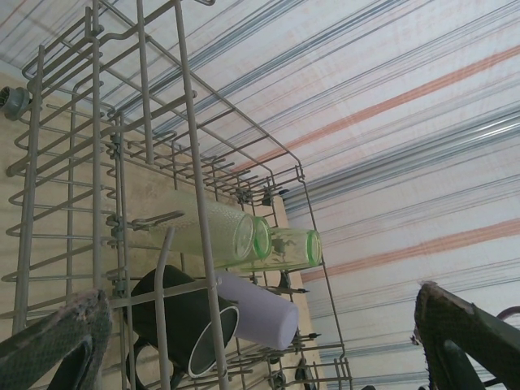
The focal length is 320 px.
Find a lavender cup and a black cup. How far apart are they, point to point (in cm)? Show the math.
Lavender cup: at (262, 310), depth ≈ 40.7 cm
Black cup: at (175, 321), depth ≈ 31.3 cm
Gap in the image plane ≈ 9.1 cm
Depth gap = 40.7 - 31.3 = 9.4 cm
Distance = √(gap in the image plane² + depth gap²) = √(9.1² + 9.4²) = 13.1 cm
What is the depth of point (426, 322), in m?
0.088
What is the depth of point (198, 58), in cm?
44.3
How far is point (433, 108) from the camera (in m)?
0.704
